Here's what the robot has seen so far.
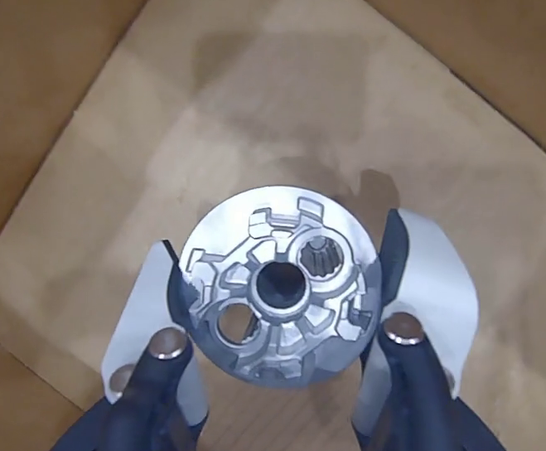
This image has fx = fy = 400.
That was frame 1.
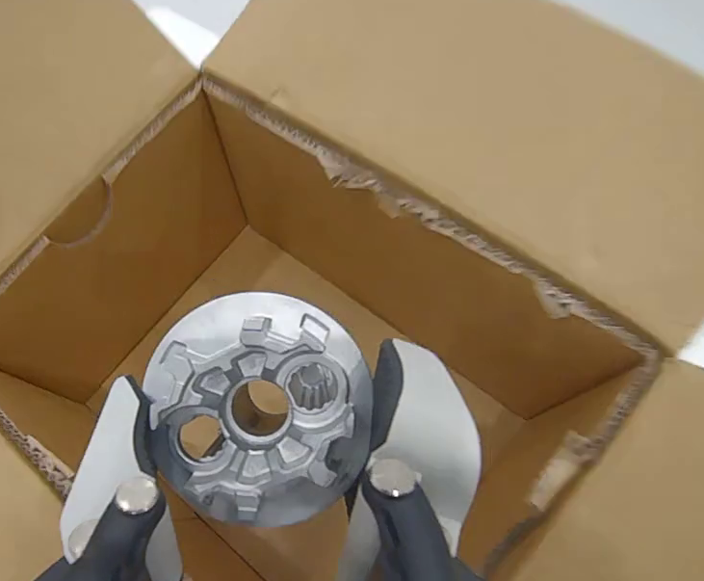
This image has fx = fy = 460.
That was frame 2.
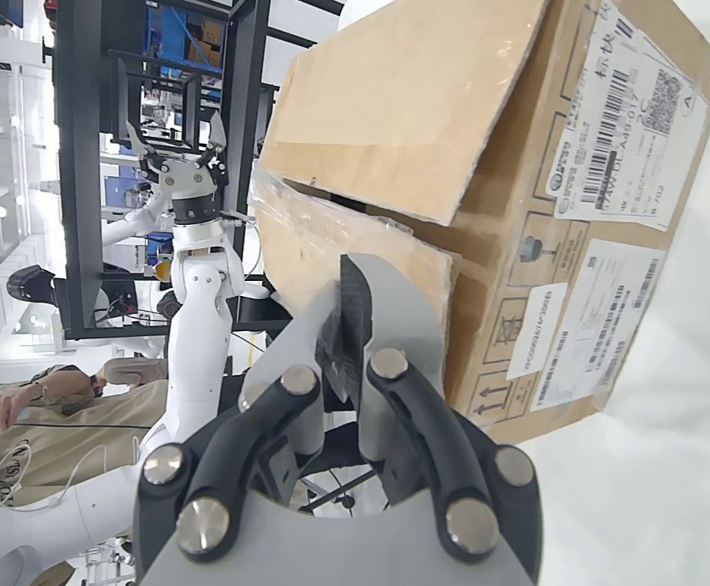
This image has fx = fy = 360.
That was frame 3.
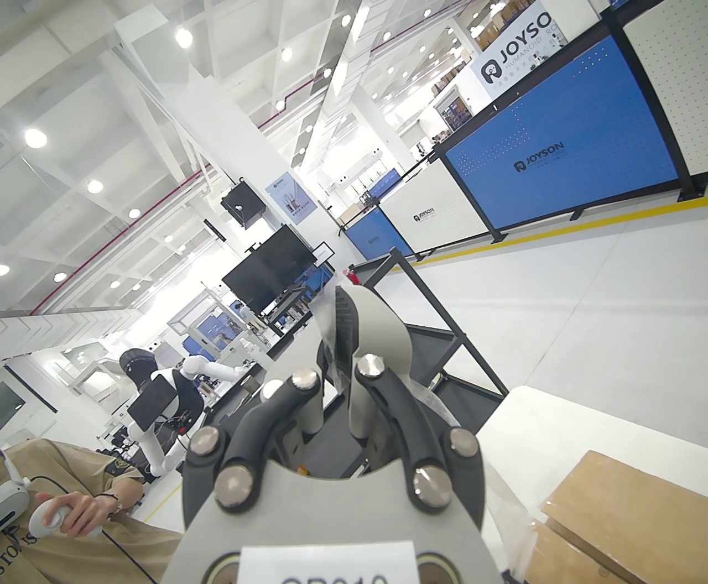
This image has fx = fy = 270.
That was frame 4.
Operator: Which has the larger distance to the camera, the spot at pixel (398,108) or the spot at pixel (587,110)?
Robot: the spot at pixel (398,108)
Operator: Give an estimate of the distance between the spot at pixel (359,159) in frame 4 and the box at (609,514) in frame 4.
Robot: 616 cm
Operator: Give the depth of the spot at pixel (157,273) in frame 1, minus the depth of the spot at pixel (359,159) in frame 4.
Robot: -554 cm
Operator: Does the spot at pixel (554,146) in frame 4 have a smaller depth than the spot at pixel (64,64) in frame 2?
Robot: nope
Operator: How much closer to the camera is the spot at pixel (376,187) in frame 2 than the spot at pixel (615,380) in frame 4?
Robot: 76 cm
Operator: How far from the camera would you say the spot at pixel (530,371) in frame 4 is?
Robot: 134 cm
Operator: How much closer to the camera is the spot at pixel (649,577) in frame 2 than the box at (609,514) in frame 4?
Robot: 10 cm
